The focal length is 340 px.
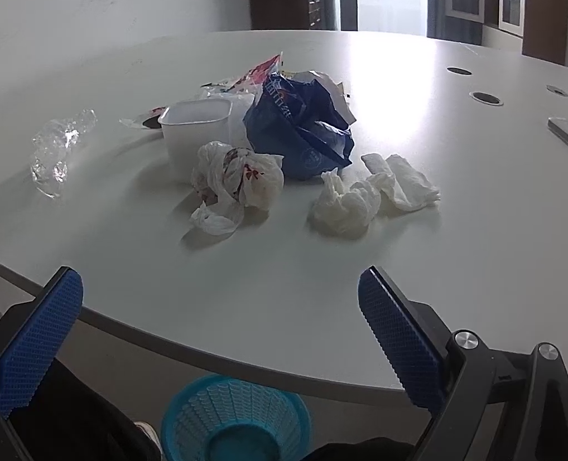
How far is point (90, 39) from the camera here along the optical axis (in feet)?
2.870

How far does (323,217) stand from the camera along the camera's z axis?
0.814ft

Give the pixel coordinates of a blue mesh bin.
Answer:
[237, 431]

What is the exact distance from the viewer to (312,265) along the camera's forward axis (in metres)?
0.221

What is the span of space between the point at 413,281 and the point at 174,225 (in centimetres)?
17.3

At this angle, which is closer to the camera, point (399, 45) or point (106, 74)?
point (106, 74)

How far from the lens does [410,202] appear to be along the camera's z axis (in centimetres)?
26.2

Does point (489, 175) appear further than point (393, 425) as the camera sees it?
No

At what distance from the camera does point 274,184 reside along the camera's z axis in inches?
9.69

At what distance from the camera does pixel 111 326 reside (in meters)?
0.184

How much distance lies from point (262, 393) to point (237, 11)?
2080mm

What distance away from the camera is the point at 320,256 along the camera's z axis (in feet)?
0.747

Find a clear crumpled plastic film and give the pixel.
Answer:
(56, 152)

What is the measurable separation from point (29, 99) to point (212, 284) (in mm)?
724

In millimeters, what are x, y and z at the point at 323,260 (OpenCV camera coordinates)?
(26, 20, 225)

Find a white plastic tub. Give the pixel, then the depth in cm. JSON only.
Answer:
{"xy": [195, 132], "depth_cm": 26.4}

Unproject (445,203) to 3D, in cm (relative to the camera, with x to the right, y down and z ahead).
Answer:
(13.9, -1.9, 27.3)

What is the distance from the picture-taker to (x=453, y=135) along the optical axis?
37.7 cm

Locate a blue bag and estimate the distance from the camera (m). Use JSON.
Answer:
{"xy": [295, 124], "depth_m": 0.289}

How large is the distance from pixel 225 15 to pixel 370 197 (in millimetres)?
1939
